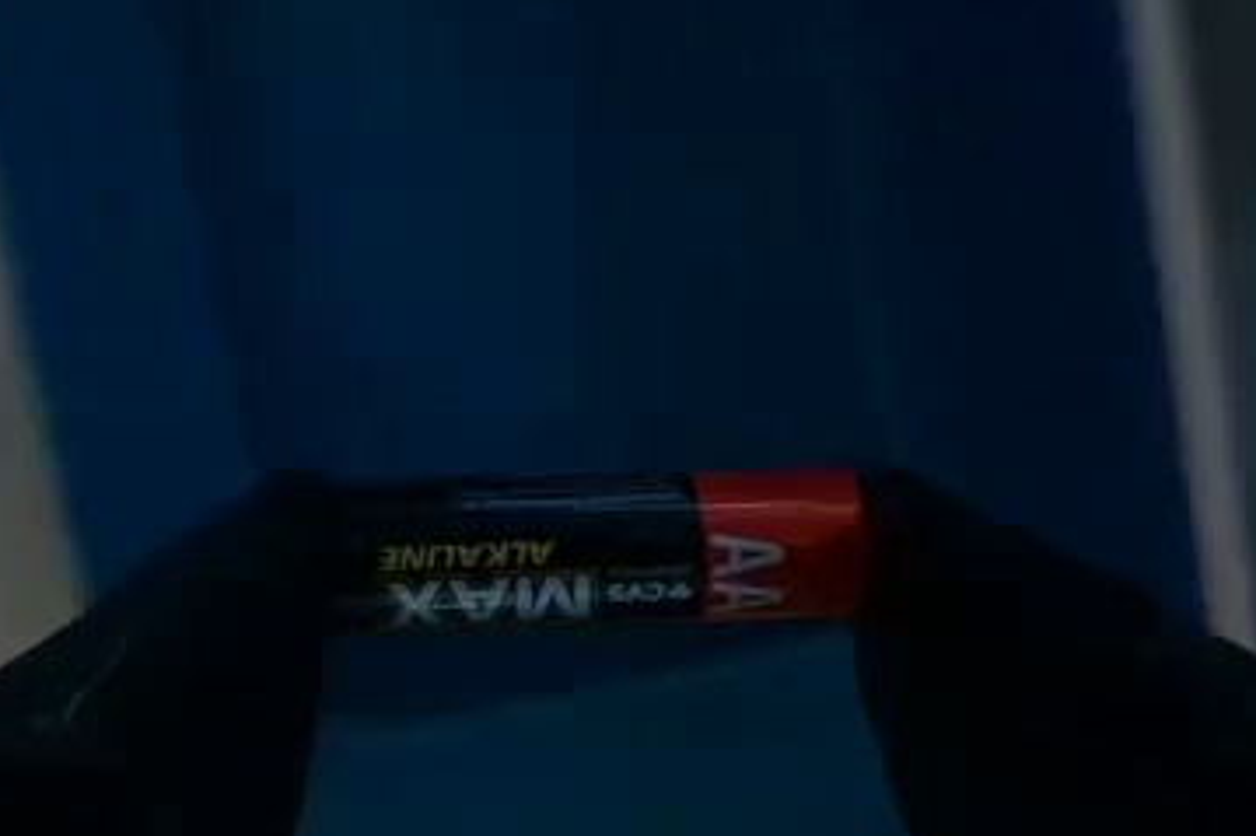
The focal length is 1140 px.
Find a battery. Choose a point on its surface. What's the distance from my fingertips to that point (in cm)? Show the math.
Where the fingertips would meet: pixel (584, 513), depth ≈ 10.9 cm
Battery: pixel (621, 554), depth ≈ 9.5 cm
Ahead = object depth - fingertip depth = 9.5 - 10.9 = -1.4 cm
Right of the fingertips ≈ 0.2 cm
Down from the fingertips ≈ 0.1 cm
Total distance = √(ahead² + right² + down²) = √((-1.4)² + 0.2² + 0.1²) = 1.4 cm
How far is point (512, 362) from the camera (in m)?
0.186
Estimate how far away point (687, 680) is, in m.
0.189
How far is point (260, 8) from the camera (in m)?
0.178
